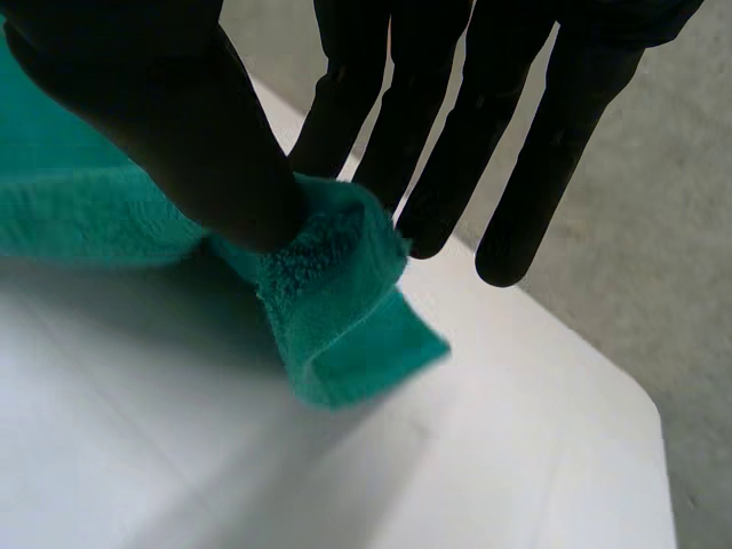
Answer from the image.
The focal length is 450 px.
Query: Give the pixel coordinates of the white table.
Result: (514, 458)
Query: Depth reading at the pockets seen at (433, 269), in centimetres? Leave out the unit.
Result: Not in the image
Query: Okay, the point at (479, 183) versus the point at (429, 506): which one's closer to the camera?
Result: point at (429, 506)
